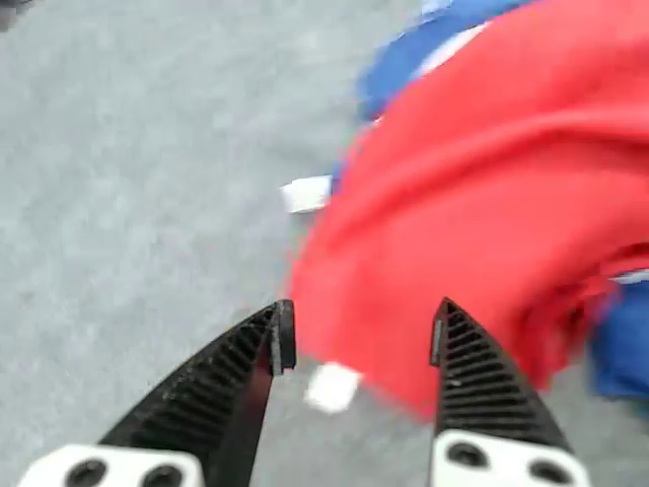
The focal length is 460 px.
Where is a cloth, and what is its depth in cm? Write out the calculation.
Position in the image: (499, 200)
Opposite edges: (390, 107), (611, 291)
Size in pixels = √((611 − 390)² + (291 − 107)²) = 288 px
Real size ≈ 10.8 cm
Distance = focal length × real size / size in pixels = 460 × 10.8 / 288 = 17.2 cm
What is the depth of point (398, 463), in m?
0.22
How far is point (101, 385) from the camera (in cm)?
23.8
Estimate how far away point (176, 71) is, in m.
0.23
